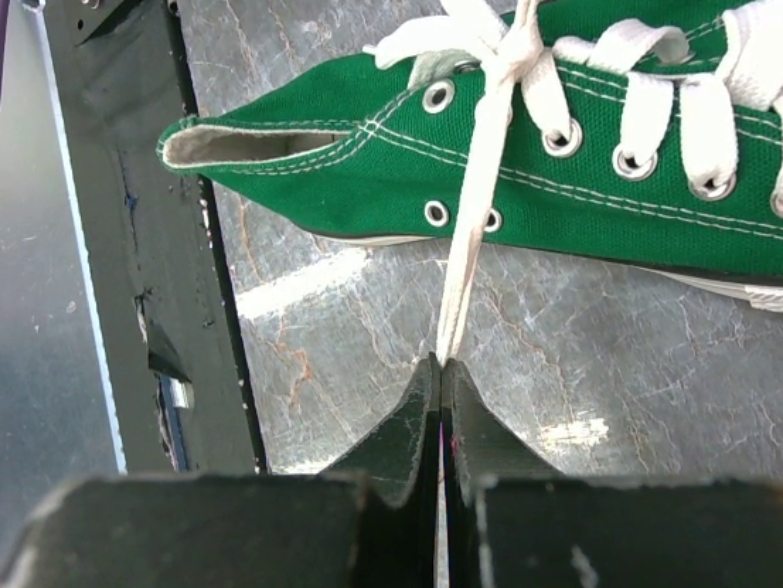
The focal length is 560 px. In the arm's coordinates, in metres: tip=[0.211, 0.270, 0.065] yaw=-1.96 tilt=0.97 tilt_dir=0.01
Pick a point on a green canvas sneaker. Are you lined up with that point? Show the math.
Green canvas sneaker: at (700, 132)
Where the gripper would land if it went straight down: (523, 356)
Offset right in the image: about 0.064 m
Offset up in the image: about 0.055 m
Image right, in the arm's axes = (cos(yaw), sin(yaw)) = (cos(-1.96), sin(-1.96)) = (-0.379, -0.925)
Image up, in the arm's axes = (-sin(yaw), cos(yaw)) = (0.925, -0.379)
Move = offset right * image right + offset up * image up = 0.064 * (-0.379, -0.925) + 0.055 * (0.925, -0.379) = (0.027, -0.080) m
Target = tip + move = (0.211, 0.270) + (0.027, -0.080) = (0.238, 0.190) m
Distance to move = sqrt(0.027^2 + (-0.080)^2) = 0.084 m
Lined up (within 0.02 m)? 0.084 >= 0.02, so no
